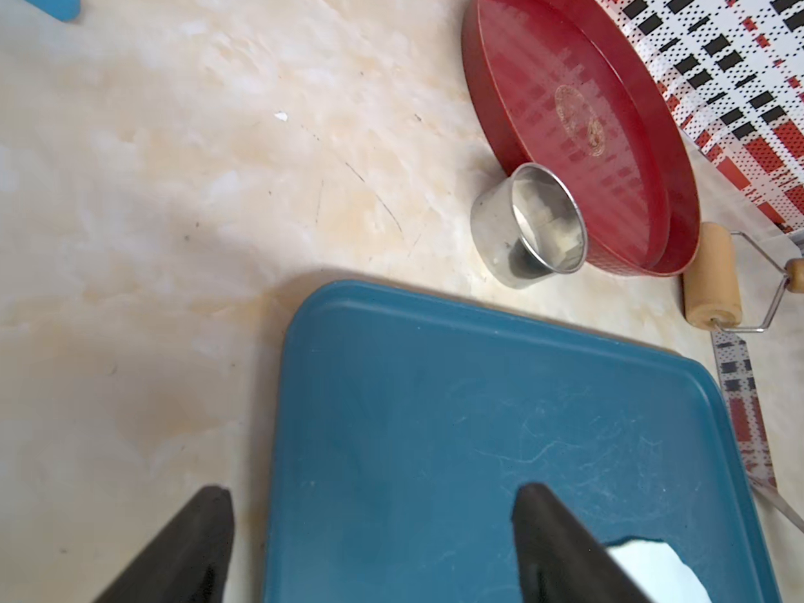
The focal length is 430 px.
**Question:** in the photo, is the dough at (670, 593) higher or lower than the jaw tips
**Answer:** In the photo, the dough at (670, 593) appears lower than the jaw tips.

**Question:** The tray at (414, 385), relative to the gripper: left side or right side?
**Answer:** Looks like right.

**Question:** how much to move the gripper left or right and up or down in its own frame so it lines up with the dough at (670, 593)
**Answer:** Move 18.0 centimetres right and 19.3 centimetres down.

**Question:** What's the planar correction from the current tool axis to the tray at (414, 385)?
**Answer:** The gripper should go 2.2 centimetres right and 5.7 centimetres down.

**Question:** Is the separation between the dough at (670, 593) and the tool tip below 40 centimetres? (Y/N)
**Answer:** Y

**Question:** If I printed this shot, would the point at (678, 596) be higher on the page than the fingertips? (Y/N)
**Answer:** N.

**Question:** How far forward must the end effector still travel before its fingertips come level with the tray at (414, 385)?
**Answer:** Roughly 10.2 centimetres ahead of the tips.

